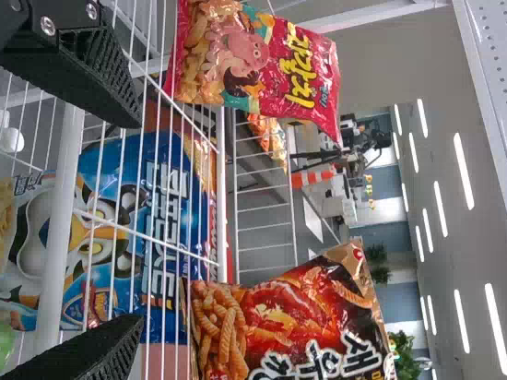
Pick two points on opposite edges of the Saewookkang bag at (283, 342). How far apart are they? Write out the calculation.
True size ≈ 19.2 cm
Edge pixels: (199, 363), (381, 318)
Size in the image = √((381 - 199)² + (363 - 318)²) = 187 px
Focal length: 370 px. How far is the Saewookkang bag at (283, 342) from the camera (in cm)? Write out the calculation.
Depth = focal length · true size / size in the image = 370 · 19.2 / 187 = 38.0 cm
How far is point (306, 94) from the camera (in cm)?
46.7
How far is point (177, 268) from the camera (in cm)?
41.9
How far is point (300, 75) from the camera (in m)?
0.471
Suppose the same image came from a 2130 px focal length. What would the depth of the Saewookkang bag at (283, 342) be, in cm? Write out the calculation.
Depth = focal length · true size / size in the image = 2130 · 19.2 / 187 = 218.7 cm
